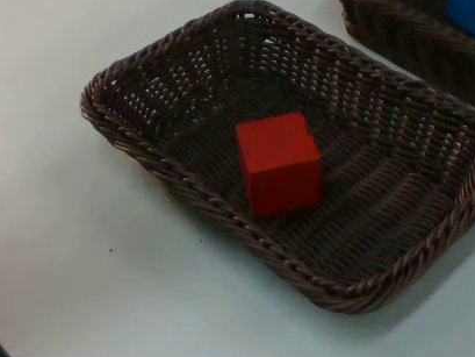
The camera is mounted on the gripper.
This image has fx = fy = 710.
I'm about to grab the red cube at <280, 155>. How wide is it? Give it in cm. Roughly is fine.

5 cm

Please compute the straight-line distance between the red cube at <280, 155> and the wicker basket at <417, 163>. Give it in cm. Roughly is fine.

12 cm

